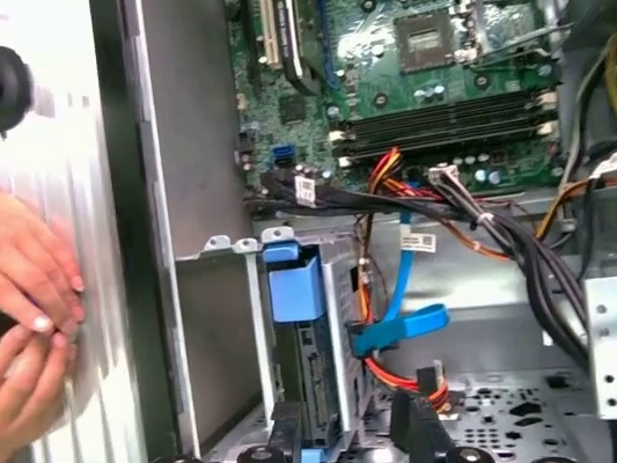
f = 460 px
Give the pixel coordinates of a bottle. no bottle in this image
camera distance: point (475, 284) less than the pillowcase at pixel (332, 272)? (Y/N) not in view
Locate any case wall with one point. (151, 189)
